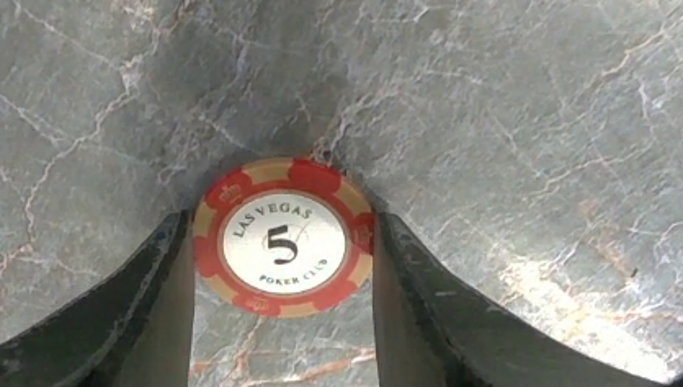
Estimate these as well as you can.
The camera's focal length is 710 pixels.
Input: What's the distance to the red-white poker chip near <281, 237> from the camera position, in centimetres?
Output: 15 cm
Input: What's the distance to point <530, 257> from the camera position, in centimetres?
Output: 16 cm
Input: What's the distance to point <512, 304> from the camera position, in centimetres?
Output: 17 cm
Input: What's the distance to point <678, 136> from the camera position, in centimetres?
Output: 15 cm
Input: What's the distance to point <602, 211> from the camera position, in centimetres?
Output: 15 cm
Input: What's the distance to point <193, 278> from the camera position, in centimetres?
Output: 12 cm
